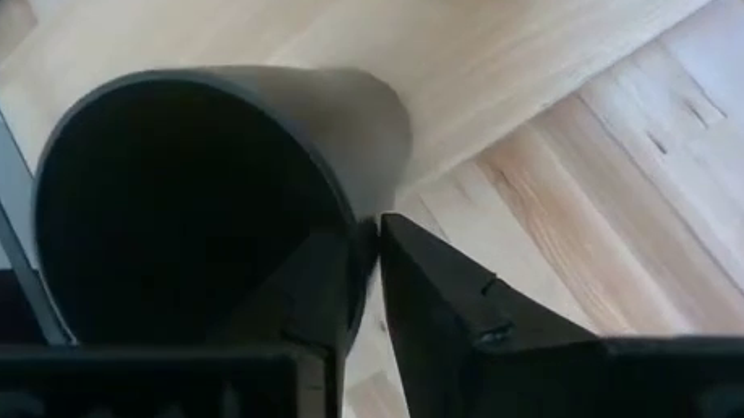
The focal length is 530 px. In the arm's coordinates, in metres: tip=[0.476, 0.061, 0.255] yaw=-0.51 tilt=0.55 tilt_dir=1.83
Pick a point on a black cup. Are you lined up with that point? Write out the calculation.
Black cup: at (209, 164)
Spot straight below the gripper: (481, 177)
Offset right in the picture ~ -0.054 m
Offset up in the picture ~ 0.013 m
Picture right, in the arm's axes = (cos(yaw), sin(yaw)) = (cos(-0.51), sin(-0.51)) = (0.873, -0.488)
Picture up, in the arm's axes = (-sin(yaw), cos(yaw)) = (0.488, 0.873)
Move = offset right * picture right + offset up * picture up = -0.054 * (0.873, -0.488) + 0.013 * (0.488, 0.873) = (-0.041, 0.038) m
Goal = tip + move = (0.476, 0.061) + (-0.041, 0.038) = (0.435, 0.099) m
Length of the move = sqrt((-0.041)**2 + 0.038**2) = 0.056 m
Lined up (within 0.02 m)? 0.056 >= 0.02, so no
